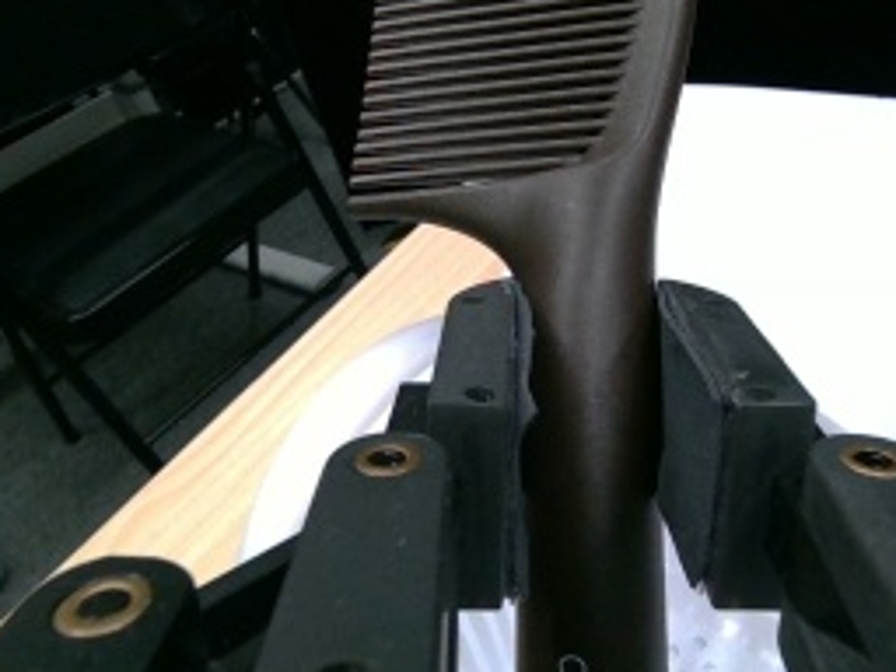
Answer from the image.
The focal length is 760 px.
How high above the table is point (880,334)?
Measured up from the table, point (880,334) is at 0 mm.
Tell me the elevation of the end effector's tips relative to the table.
The tool tip's height over the table is 147 mm.
